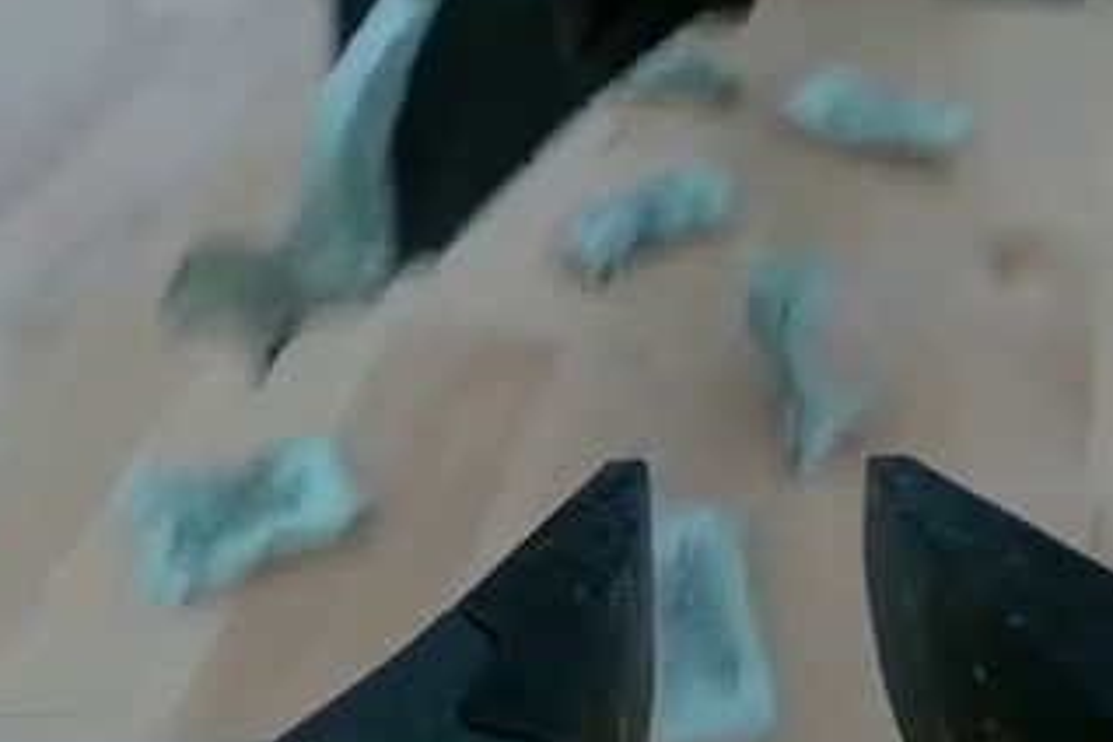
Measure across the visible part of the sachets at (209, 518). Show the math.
Actual span ≈ 5.1 cm
Edges: (134, 540), (346, 479)
Apparent span = √((346 − 134)² + (540 − 479)²) = 221 px
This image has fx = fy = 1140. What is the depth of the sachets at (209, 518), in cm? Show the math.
Distance from the camera = focal length × actual span ÷ apparent span = 1140 × 5.1 ÷ 221 = 26.3 cm
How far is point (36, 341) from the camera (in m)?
0.32
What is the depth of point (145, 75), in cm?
41.3
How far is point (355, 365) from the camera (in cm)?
30.8
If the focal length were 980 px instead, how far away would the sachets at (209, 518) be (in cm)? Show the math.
Distance from the camera = focal length × actual span ÷ apparent span = 980 × 5.1 ÷ 221 = 22.6 cm
